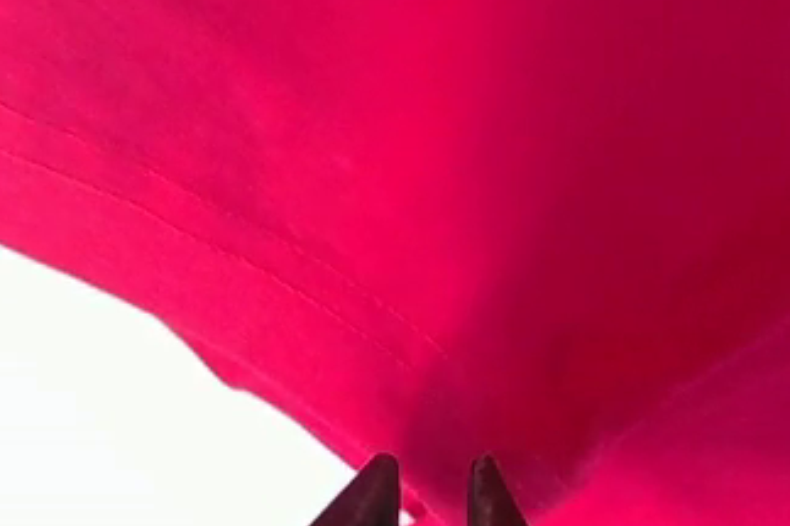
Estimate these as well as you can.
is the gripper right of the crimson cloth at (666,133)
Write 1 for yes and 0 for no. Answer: 0
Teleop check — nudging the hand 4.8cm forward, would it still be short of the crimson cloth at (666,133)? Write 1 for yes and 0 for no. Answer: 0
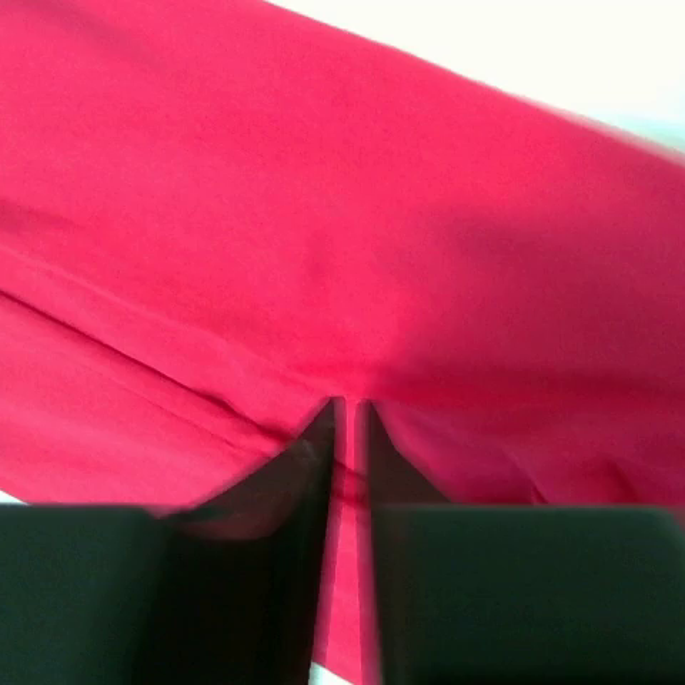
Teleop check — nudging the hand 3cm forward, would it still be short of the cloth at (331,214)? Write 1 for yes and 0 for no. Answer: 1
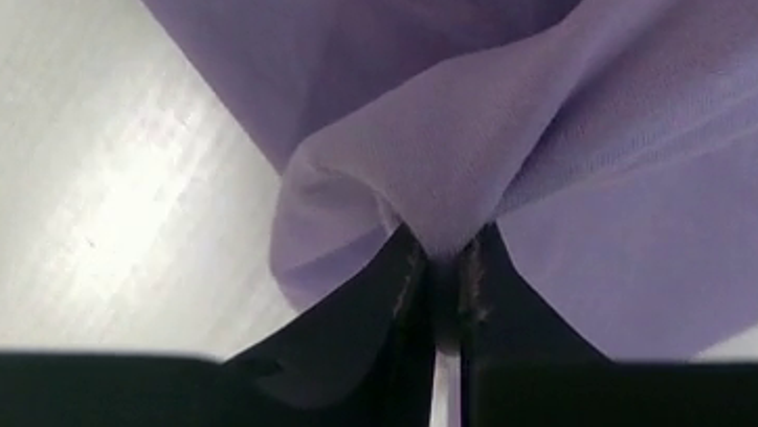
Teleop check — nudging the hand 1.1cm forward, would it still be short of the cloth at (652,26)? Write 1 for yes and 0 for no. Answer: 1
